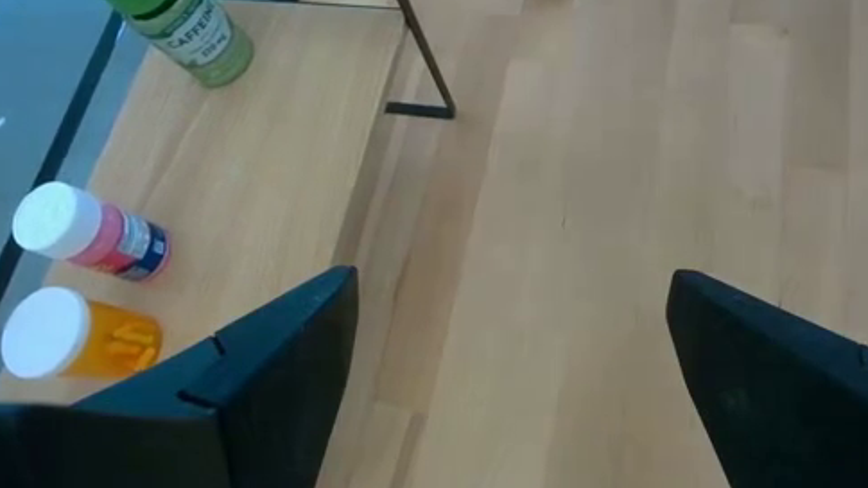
Q1. Should the jaws be shifted right to match up with the white cap at column 49, row 322? Answer in JSON.
A1. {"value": false}

Q2. Teleop check — nudging the hand 4 in forward, would it still be short of the white cap at column 49, row 322? Answer in JSON.
A2. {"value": true}

